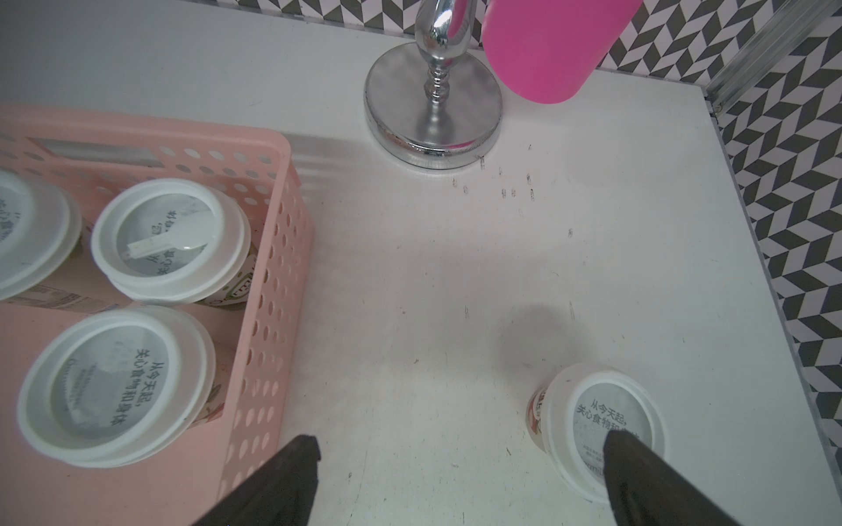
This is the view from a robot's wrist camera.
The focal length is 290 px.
Imagine someone sliding the yogurt cup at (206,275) over to the white printed lid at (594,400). Right or left, in the image? right
The white printed lid won't move. To reach it, does the yogurt cup go up or down in the image? down
